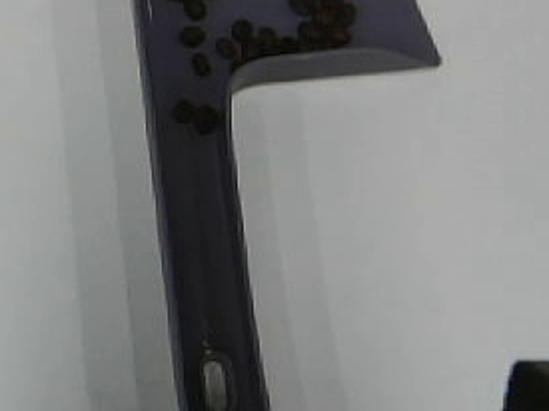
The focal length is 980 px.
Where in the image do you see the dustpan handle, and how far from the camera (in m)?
(224, 378), 0.332 m

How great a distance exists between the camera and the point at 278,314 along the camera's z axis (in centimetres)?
34.7

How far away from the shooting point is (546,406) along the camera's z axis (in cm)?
11.4

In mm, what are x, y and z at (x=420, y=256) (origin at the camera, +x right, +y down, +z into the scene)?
(51, 18, 363)

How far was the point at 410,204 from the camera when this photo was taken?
0.368m

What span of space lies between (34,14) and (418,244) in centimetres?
16.6

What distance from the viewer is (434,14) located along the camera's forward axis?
0.392 metres

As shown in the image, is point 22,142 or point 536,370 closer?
point 536,370

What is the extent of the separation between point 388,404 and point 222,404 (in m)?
0.058

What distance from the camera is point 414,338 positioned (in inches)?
13.92

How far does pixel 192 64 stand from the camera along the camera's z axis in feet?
1.195

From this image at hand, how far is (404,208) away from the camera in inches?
14.46

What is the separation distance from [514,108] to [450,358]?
0.099 meters

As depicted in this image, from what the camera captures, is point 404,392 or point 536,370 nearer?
point 536,370

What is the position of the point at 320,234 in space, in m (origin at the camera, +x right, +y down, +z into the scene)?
(0.016, 0.010, 0.359)

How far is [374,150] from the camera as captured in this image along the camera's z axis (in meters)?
0.371
